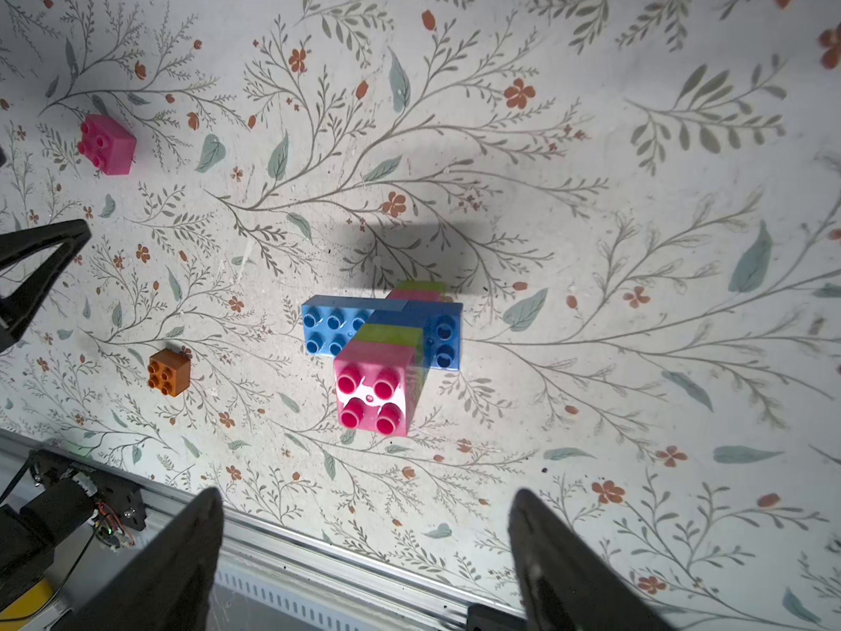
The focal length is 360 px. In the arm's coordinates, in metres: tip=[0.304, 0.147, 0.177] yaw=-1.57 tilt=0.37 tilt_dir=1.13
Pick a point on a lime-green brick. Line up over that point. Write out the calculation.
Lime-green brick: at (436, 286)
Spot straight below the gripper: (440, 341)
Offset right in the image: about -0.013 m
Offset up in the image: about 0.012 m
Image right, in the arm's axes = (cos(yaw), sin(yaw)) = (cos(-1.57), sin(-1.57)) = (0.001, -1.000)
Image up, in the arm's axes = (-sin(yaw), cos(yaw)) = (1.000, 0.001)
Move = offset right * image right + offset up * image up = -0.013 * (0.001, -1.000) + 0.012 * (1.000, 0.001) = (0.012, 0.013) m
Goal = tip + move = (0.304, 0.147) + (0.012, 0.013) = (0.316, 0.160) m
Distance to move = sqrt(0.012^2 + 0.013^2) = 0.018 m
Lined up to begin with (within 0.02 m)? 0.018 < 0.02, so yes
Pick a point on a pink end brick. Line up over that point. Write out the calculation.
Pink end brick: at (108, 143)
Spot straight below the gripper: (440, 341)
Offset right in the image: about -0.270 m
Offset up in the image: about 0.101 m
Image right, in the arm's axes = (cos(yaw), sin(yaw)) = (cos(-1.57), sin(-1.57)) = (0.001, -1.000)
Image up, in the arm's axes = (-sin(yaw), cos(yaw)) = (1.000, 0.001)
Move = offset right * image right + offset up * image up = -0.270 * (0.001, -1.000) + 0.101 * (1.000, 0.001) = (0.101, 0.270) m
Goal = tip + move = (0.304, 0.147) + (0.101, 0.270) = (0.405, 0.417) m
Distance to move = sqrt(0.101^2 + 0.270^2) = 0.288 m
Lined up to begin with (within 0.02 m)? 0.288 >= 0.02, so no
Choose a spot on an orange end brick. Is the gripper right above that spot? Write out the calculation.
Orange end brick: at (168, 368)
Spot straight below the gripper: (440, 341)
Offset right in the image: about -0.258 m
Offset up in the image: about -0.083 m
Image right, in the arm's axes = (cos(yaw), sin(yaw)) = (cos(-1.57), sin(-1.57)) = (0.001, -1.000)
Image up, in the arm's axes = (-sin(yaw), cos(yaw)) = (1.000, 0.001)
Move = offset right * image right + offset up * image up = -0.258 * (0.001, -1.000) + (-0.083) * (1.000, 0.001) = (-0.083, 0.258) m
Goal = tip + move = (0.304, 0.147) + (-0.083, 0.258) = (0.221, 0.405) m
Distance to move = sqrt((-0.083)^2 + 0.258^2) = 0.271 m
Lined up (within 0.02 m)? 0.271 >= 0.02, so no
